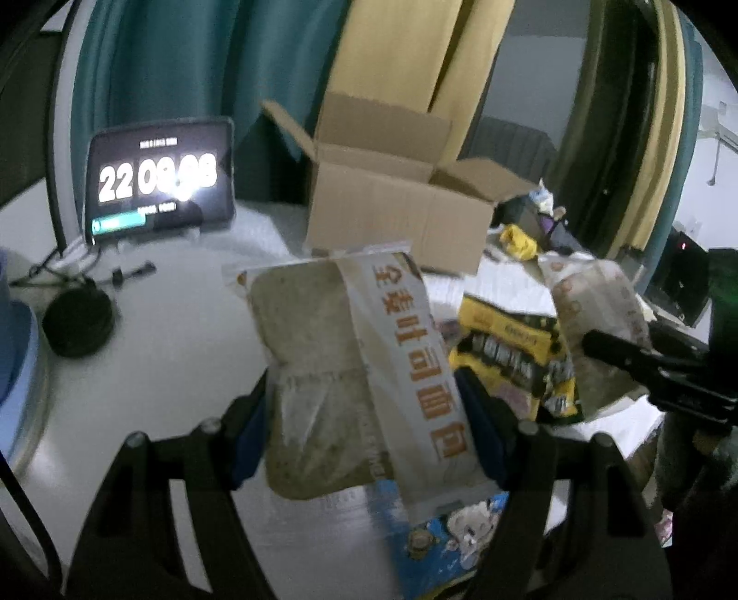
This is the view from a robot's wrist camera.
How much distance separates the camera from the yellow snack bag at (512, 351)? That's 9.2 in.
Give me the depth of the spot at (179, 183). Its depth is about 12.6 in.
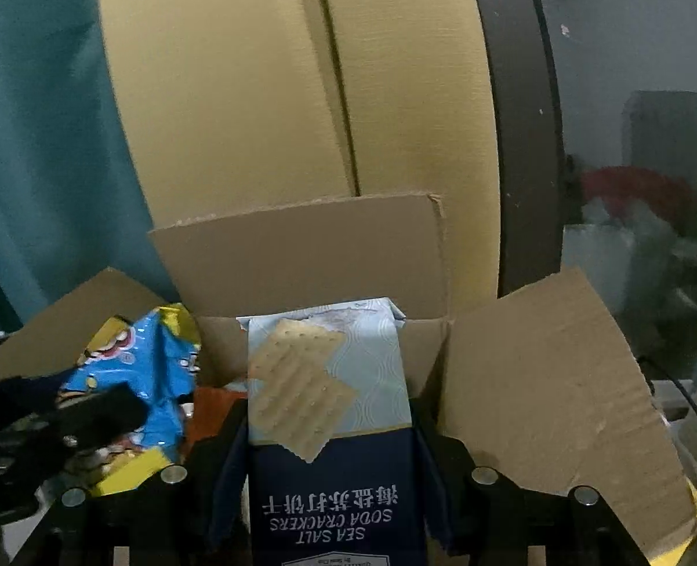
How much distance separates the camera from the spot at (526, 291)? That's 9.3 in.
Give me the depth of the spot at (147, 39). Its depth is about 7.9 in.
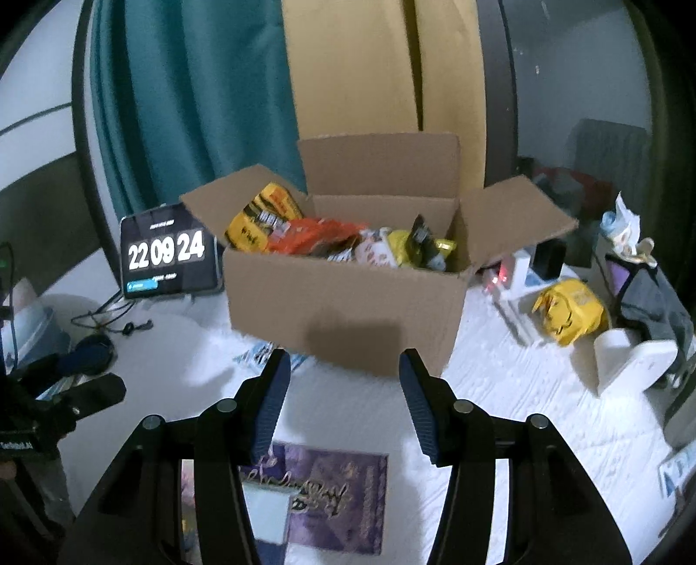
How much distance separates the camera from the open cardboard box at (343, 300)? That's 9.9 in.
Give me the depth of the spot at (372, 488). Its depth is about 6.9 in.
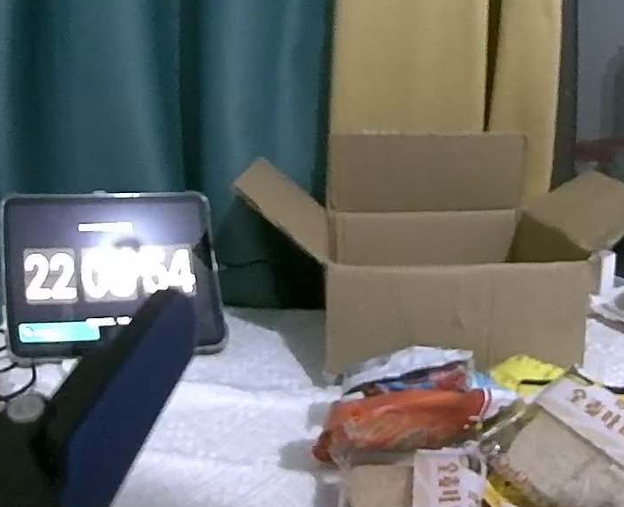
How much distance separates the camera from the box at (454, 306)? That's 19.4 in.
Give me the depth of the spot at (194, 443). Its depth is about 17.3 in.
